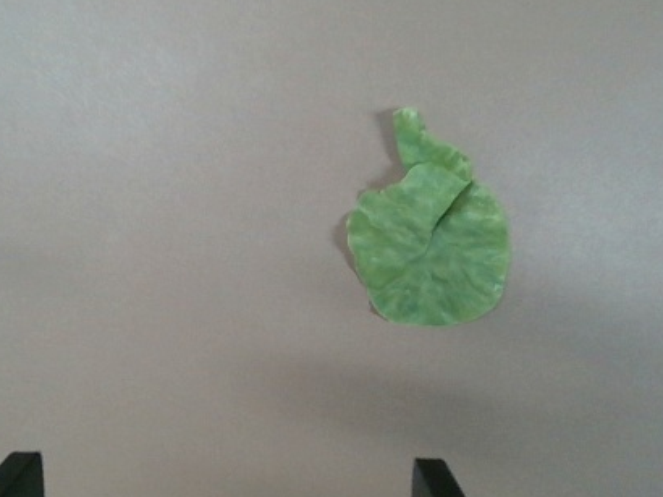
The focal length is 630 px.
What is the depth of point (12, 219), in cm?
43.5
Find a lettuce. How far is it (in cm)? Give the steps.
Pixel: (429, 235)
Edge pixels: (394, 321), (468, 161)
Size in the image = sqrt((468 - 394)^2 + (321 - 161)^2) = 176 px
Real size: about 12.0 cm
Distance from the camera = focal length * real size / size in the image = 630 * 12.0 / 176 = 43.0 cm
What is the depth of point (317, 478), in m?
0.459
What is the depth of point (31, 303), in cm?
44.3
